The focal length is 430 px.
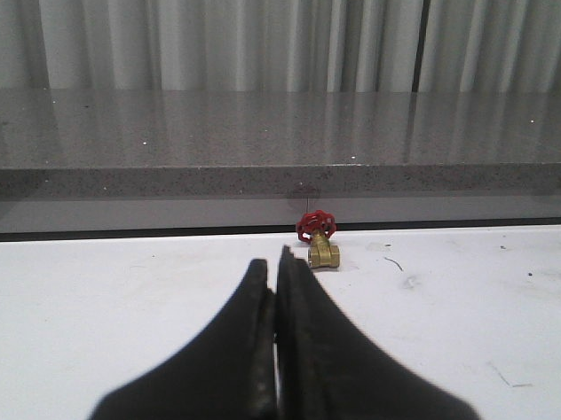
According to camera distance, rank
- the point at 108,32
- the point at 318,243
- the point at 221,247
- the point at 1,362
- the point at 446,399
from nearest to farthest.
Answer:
1. the point at 446,399
2. the point at 1,362
3. the point at 318,243
4. the point at 221,247
5. the point at 108,32

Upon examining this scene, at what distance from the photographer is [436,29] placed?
3.896 ft

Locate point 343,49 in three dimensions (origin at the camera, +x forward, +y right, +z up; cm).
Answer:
(115.0, 16.7, 43.1)

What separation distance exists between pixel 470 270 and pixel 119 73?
95.1 centimetres

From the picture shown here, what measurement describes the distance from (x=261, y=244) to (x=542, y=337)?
313 millimetres

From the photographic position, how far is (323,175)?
563 mm

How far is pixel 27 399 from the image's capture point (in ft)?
1.08

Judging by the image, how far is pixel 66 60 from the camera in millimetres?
1070

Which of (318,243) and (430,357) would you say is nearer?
(430,357)

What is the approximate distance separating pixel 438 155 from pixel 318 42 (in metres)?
0.64

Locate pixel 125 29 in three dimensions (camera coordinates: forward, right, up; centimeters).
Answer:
(105.9, -38.1, 44.4)

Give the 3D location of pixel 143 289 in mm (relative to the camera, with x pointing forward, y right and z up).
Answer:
(461, -143, -83)

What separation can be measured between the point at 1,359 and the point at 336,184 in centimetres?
39.8

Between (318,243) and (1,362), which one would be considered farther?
(318,243)

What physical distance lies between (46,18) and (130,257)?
31.78 inches

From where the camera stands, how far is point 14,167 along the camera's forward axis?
0.52 metres

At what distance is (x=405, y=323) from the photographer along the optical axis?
419 millimetres

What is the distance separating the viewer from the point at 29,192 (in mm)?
532

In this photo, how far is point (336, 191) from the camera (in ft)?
1.89

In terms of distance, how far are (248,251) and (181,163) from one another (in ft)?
0.46

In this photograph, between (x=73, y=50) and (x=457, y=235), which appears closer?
(x=457, y=235)

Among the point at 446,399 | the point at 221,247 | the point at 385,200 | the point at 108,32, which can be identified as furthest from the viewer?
the point at 108,32

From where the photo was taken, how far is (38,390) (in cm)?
33.7
